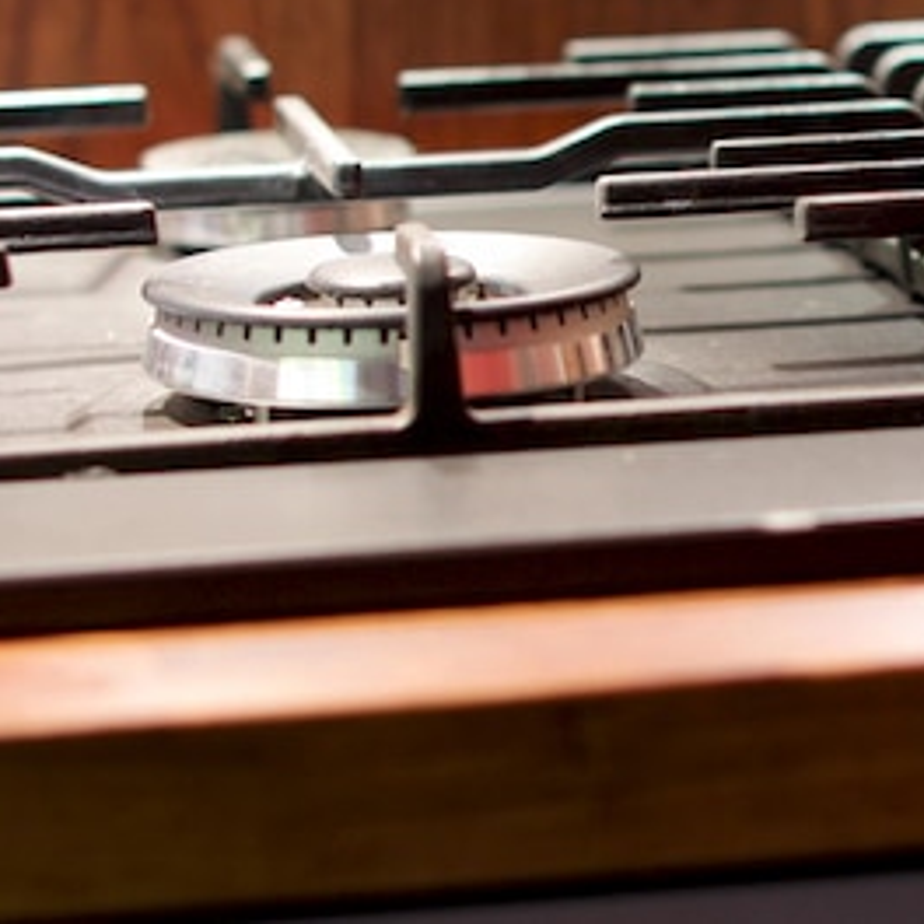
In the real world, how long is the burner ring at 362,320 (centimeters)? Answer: 10.0 cm
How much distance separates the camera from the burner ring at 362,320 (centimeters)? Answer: 97.6 cm
